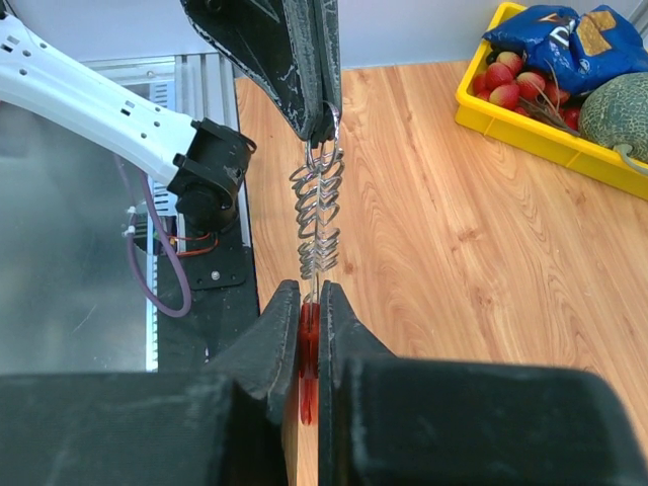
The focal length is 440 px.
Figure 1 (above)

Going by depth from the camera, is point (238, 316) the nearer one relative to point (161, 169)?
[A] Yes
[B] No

[B] No

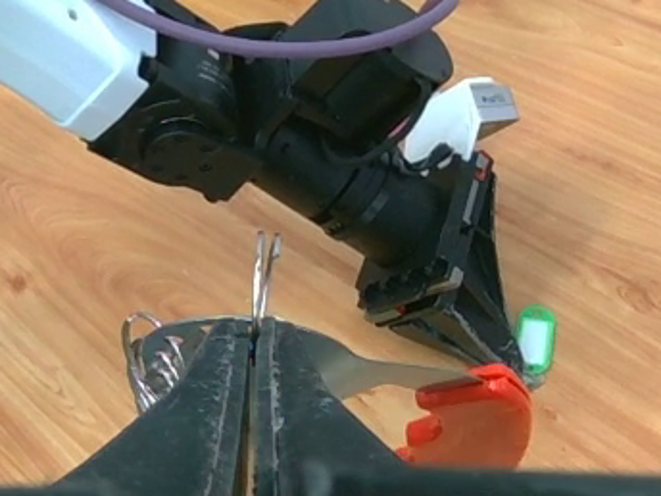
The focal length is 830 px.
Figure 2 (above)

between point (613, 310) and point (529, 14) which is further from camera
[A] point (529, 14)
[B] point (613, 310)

[A] point (529, 14)

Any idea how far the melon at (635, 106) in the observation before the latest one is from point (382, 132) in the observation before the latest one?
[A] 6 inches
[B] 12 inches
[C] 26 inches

[B] 12 inches

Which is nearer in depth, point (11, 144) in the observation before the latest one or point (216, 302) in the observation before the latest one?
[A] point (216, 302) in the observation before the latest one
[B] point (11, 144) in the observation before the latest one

[A] point (216, 302) in the observation before the latest one

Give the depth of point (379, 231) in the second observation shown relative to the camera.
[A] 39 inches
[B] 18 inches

[B] 18 inches

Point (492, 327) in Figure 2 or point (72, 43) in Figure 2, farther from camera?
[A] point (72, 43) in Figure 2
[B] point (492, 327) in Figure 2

[B] point (492, 327) in Figure 2

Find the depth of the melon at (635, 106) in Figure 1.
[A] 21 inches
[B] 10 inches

[A] 21 inches

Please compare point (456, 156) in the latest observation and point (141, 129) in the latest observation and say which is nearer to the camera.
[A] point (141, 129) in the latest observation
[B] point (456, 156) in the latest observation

[A] point (141, 129) in the latest observation

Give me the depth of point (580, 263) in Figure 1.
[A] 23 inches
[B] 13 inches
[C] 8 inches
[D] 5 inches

[A] 23 inches

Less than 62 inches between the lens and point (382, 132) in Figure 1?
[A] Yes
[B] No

[A] Yes

